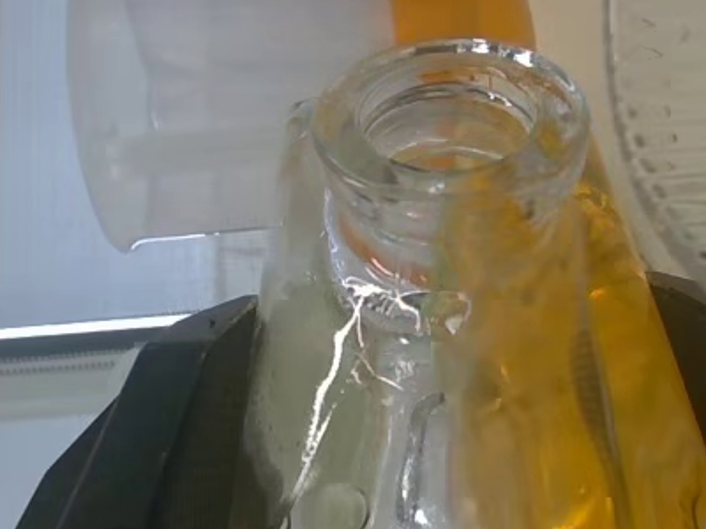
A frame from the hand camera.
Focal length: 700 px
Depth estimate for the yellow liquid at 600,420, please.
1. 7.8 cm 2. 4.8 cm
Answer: 1.
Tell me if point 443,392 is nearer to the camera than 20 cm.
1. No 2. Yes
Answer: 2.
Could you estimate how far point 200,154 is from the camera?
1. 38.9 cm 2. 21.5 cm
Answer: 1.
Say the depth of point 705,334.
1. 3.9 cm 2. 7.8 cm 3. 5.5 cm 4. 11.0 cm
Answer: 2.
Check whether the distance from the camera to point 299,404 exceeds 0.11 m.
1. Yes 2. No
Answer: 2.
